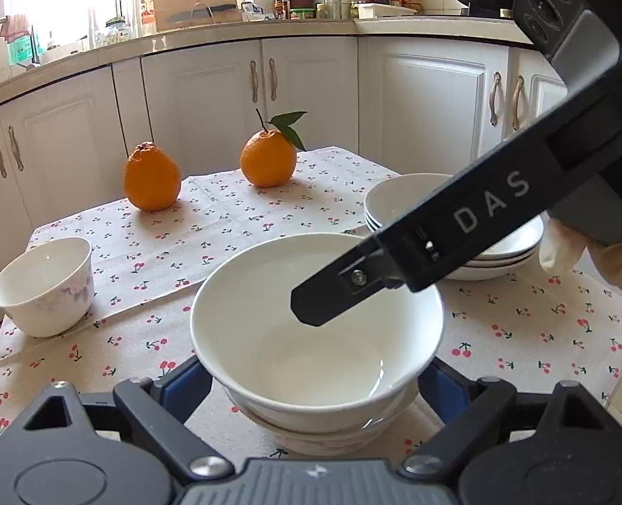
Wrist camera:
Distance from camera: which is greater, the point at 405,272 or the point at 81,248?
the point at 81,248

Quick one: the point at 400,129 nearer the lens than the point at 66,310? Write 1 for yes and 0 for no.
0

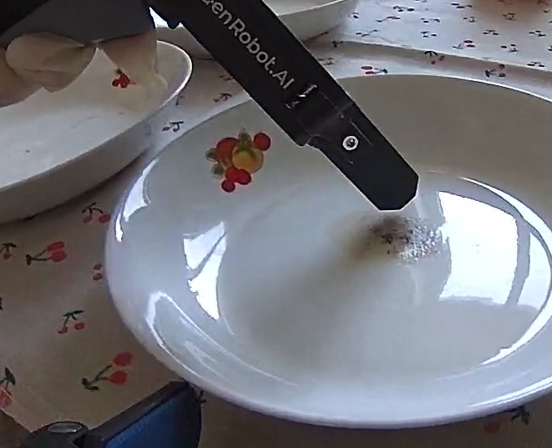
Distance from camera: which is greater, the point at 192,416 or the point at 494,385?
the point at 494,385

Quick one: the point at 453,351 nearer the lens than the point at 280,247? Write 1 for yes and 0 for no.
1

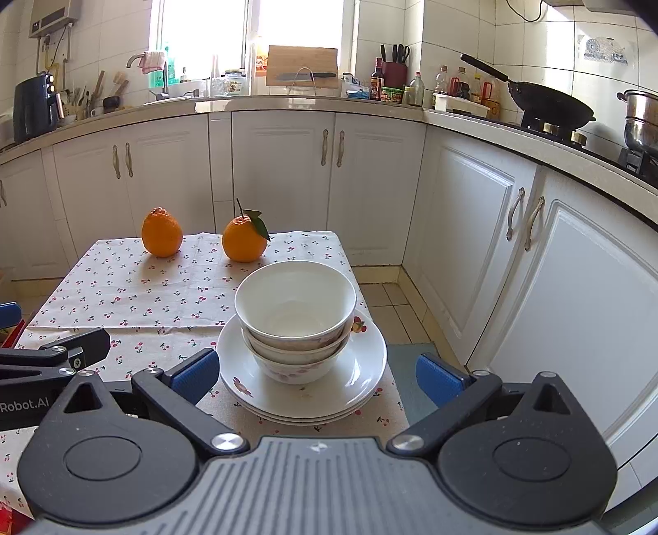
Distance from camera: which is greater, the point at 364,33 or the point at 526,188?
the point at 364,33

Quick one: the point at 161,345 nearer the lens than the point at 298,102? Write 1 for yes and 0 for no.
1

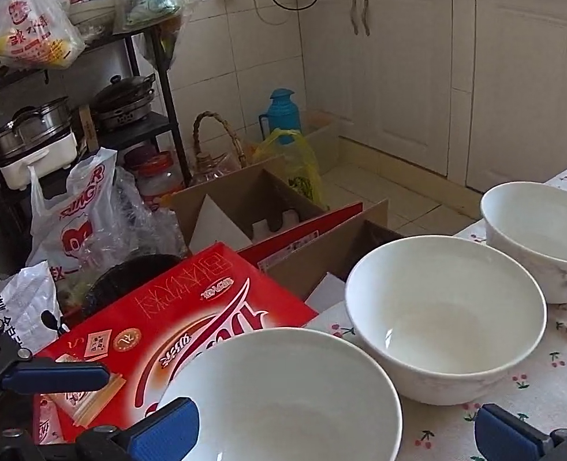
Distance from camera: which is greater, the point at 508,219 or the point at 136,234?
the point at 136,234

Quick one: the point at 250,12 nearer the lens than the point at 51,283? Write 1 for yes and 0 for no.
0

